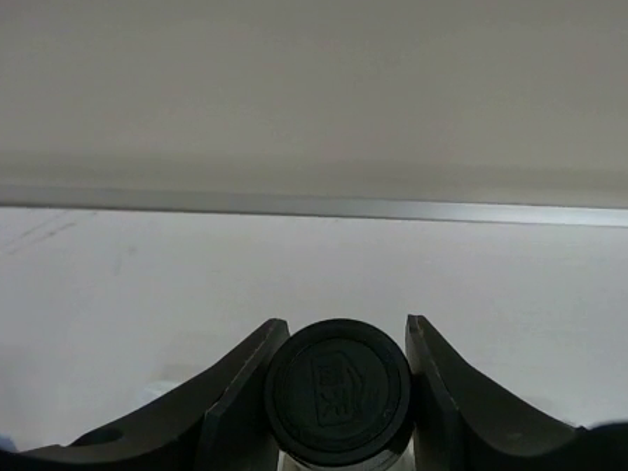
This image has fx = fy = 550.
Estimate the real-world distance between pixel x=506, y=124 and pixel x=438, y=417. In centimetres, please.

40.0

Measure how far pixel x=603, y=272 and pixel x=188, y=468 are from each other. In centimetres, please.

49.2

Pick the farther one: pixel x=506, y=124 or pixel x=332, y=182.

pixel x=332, y=182

